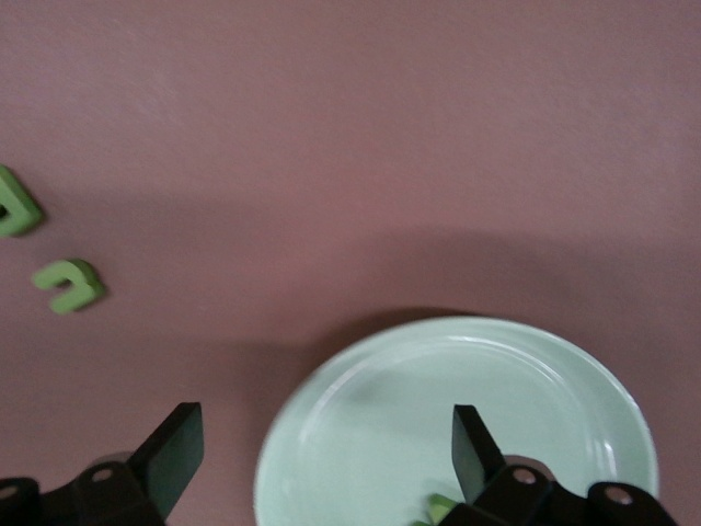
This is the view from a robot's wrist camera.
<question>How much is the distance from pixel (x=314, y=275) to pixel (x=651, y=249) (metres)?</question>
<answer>0.167m</answer>
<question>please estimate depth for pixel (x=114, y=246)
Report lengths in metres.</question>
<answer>0.210m</answer>
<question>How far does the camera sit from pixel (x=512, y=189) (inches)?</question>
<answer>8.0in</answer>
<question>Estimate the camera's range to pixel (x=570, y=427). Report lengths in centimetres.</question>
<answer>22.1cm</answer>
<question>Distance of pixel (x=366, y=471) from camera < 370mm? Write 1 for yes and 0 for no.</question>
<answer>1</answer>
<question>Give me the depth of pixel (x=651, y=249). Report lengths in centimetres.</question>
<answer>20.9cm</answer>
